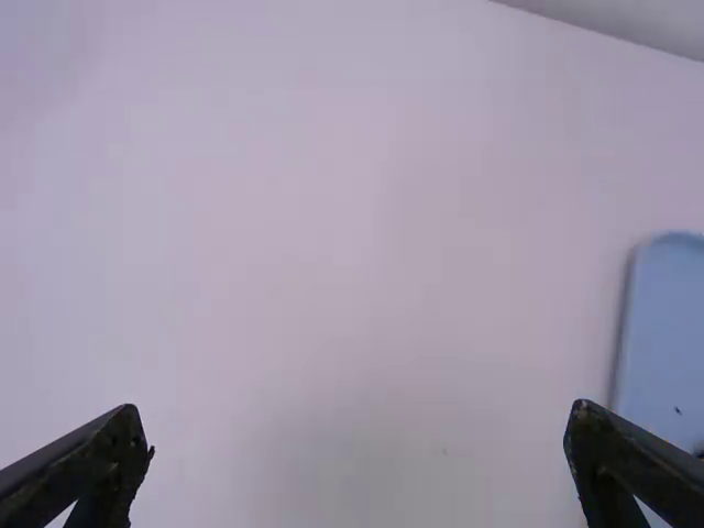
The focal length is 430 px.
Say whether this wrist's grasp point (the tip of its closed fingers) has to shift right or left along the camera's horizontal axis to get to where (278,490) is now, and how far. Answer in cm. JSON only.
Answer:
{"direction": "left", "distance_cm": 4.0}

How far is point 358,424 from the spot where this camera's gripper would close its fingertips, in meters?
0.154

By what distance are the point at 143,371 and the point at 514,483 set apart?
0.215 m

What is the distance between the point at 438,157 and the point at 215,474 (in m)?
0.240

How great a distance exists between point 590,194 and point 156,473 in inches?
12.70

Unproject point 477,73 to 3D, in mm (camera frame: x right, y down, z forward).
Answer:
(95, -150, 328)

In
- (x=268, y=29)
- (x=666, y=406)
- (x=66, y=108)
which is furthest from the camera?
(x=268, y=29)

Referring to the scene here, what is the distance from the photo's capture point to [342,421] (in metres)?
0.240

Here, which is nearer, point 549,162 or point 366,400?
point 366,400

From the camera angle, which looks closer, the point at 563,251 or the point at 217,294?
the point at 217,294

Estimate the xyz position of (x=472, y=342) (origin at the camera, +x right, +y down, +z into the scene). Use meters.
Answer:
(0.072, 0.044, 0.260)

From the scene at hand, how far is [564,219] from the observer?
0.293 m

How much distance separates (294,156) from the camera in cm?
29.1

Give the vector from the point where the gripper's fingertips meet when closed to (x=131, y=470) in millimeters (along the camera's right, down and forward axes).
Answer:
(-47, 8, -5)

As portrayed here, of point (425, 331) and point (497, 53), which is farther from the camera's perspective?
point (497, 53)

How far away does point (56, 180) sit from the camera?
27.1 centimetres

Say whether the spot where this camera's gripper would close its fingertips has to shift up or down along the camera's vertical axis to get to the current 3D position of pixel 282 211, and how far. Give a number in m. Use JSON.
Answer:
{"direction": "up", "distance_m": 0.072}

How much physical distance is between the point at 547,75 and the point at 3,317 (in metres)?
0.403

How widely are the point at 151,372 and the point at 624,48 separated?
1.393 feet

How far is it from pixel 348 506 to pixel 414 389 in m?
0.071

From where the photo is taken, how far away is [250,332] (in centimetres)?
25.1

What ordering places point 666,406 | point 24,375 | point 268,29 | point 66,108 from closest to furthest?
point 24,375
point 666,406
point 66,108
point 268,29

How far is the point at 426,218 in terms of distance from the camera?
0.284 meters

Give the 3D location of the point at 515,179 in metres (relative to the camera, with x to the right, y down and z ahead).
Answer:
(0.113, -0.062, 0.300)

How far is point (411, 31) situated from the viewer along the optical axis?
337 mm

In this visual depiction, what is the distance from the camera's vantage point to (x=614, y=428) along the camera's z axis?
7.7 centimetres

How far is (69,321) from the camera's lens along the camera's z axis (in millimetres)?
244
